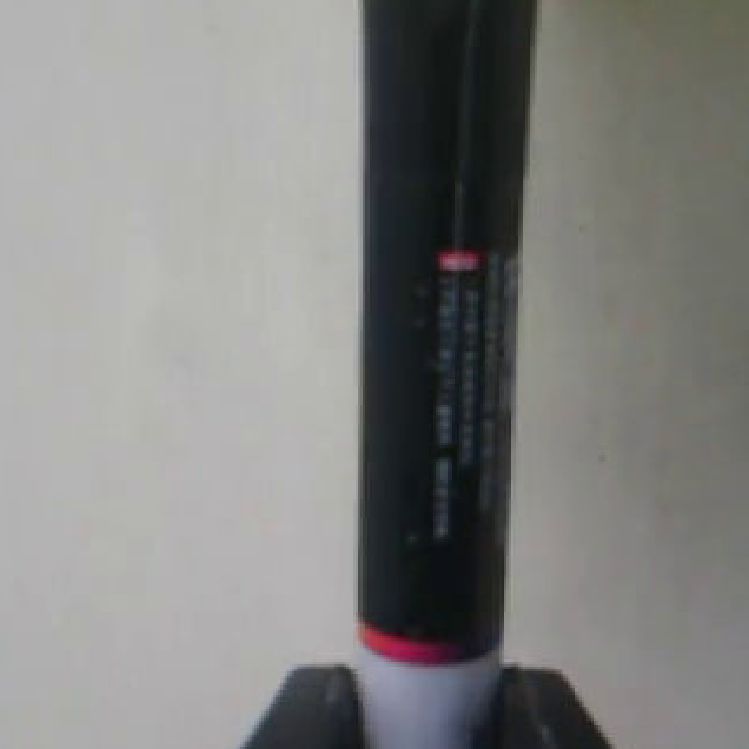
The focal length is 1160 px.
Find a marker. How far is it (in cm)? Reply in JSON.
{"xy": [443, 359], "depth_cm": 9.8}
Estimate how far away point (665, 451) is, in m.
0.157
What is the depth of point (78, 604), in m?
0.222
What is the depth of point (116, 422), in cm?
21.1
